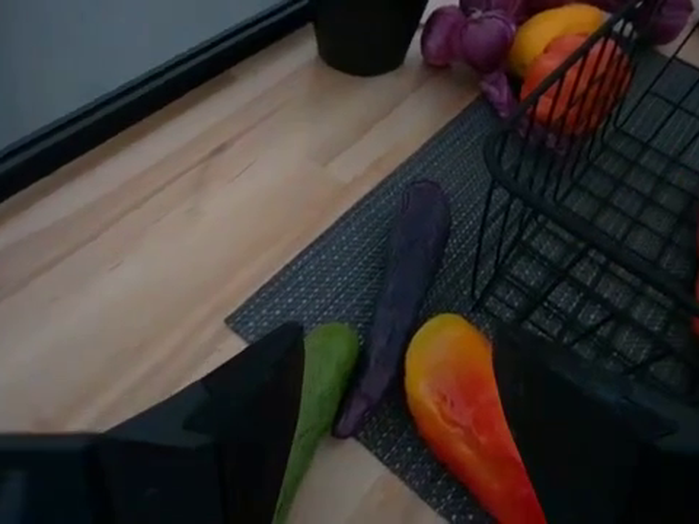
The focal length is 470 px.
- range to the spot at (128, 290): 0.282 meters.
- camera proximity the spot at (516, 498) vs the spot at (369, 307): The spot at (516, 498).
- the spot at (377, 339) depth estimate: 0.251 meters.
- the spot at (650, 69) behind the spot at (430, 315) (depth): 0.155 meters.
- distance from camera to the spot at (447, 88): 0.403 meters.
- the spot at (369, 307) ↔ the spot at (430, 315) distance: 0.037 meters.
